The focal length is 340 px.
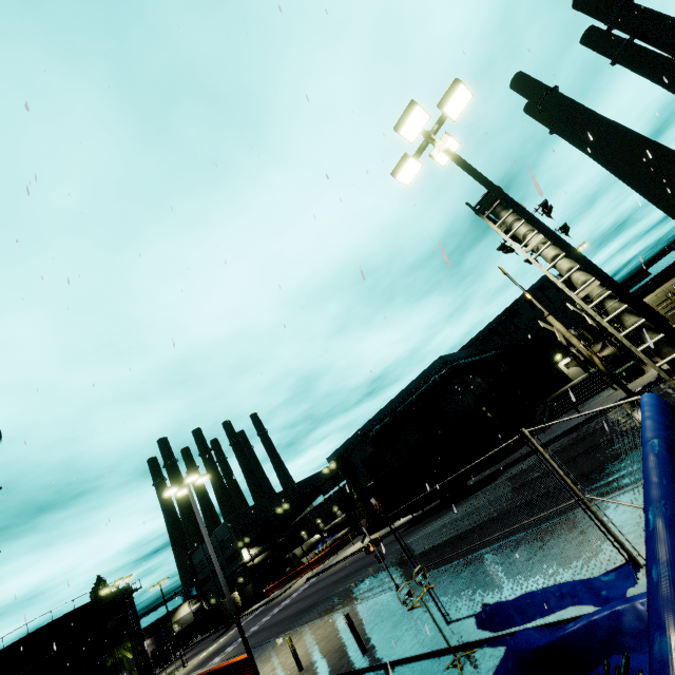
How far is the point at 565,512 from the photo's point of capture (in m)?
11.9

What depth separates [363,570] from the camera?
26219mm

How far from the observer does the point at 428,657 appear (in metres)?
8.62

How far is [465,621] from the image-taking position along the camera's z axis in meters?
8.81

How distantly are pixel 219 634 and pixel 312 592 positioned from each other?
35.6 meters

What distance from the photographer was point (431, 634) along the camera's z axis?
9.34 meters

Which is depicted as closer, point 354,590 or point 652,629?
point 652,629

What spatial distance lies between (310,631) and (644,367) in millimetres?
31687

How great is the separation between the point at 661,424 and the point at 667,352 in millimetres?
7511

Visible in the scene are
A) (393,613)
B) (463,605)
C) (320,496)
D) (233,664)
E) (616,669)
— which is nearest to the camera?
(616,669)

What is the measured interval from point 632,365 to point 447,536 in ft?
61.4

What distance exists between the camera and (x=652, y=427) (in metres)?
2.48

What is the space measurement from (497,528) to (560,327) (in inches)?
390

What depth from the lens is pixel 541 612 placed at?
708 cm

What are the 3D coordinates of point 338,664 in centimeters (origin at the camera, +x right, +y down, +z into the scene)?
(2, 1121, 1155)

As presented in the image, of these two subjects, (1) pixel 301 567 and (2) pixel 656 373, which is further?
(1) pixel 301 567

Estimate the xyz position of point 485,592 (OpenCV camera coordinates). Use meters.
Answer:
(4.21, 7.23, 9.59)

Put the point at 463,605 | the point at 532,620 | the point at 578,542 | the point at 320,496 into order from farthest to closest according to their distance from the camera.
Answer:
the point at 320,496
the point at 463,605
the point at 578,542
the point at 532,620

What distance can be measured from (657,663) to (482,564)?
13.4m

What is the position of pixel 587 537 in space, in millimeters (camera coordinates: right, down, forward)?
(6512, 5196, 8773)

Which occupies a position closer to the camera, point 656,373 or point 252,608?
point 656,373

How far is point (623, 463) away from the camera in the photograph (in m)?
12.6

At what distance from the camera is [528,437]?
7641 mm
